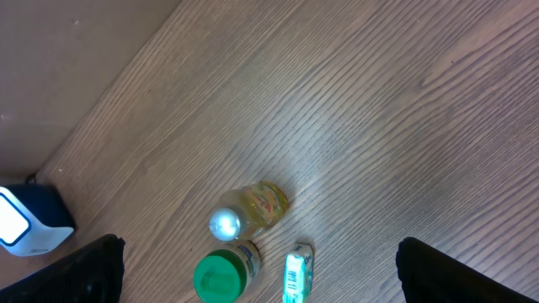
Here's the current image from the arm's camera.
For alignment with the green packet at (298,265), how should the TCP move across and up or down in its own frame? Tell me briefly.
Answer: Move 39 millimetres right and 204 millimetres down.
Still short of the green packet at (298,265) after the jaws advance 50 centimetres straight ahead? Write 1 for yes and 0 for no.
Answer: 0
